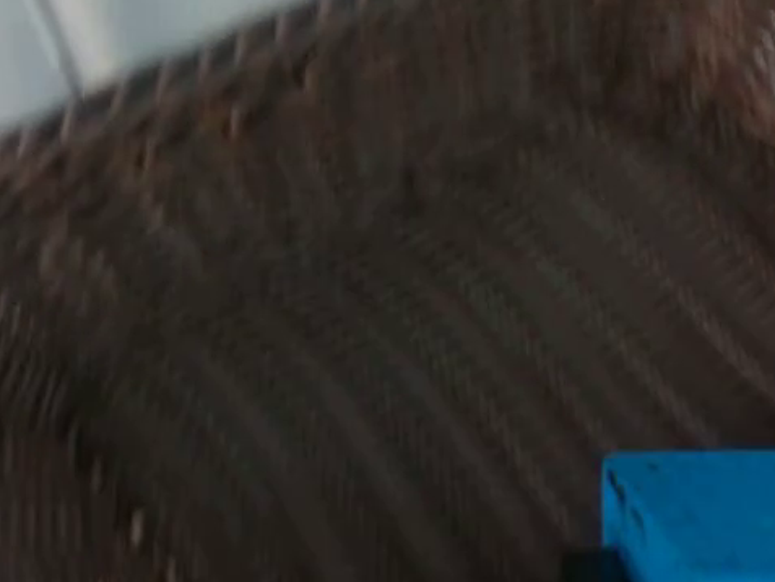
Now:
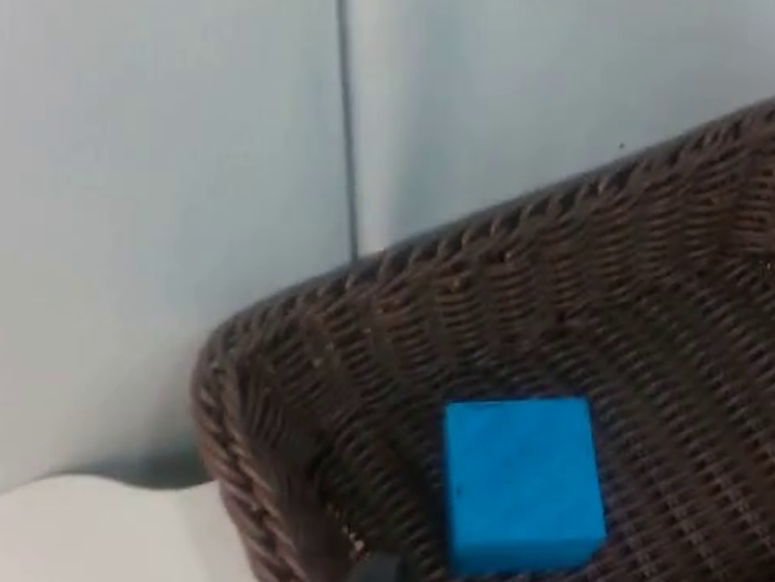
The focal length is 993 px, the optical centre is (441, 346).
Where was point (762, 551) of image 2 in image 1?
hidden
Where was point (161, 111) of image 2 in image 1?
out of view
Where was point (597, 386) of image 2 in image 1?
[466, 259]
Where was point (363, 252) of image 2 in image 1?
[86, 76]
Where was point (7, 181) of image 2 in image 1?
out of view
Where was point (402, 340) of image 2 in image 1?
[176, 212]
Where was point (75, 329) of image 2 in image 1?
out of view
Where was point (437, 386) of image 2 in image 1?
[247, 281]
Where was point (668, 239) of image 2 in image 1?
[542, 55]
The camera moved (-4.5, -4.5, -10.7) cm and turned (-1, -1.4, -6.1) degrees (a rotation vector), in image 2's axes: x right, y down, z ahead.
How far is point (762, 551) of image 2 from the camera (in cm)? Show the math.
In image 1: hidden, so can't triangulate
Depth by eye ≈ 37.5 cm
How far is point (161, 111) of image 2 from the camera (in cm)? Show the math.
In image 1: out of view, so can't triangulate
Depth by eye ≈ 25.7 cm
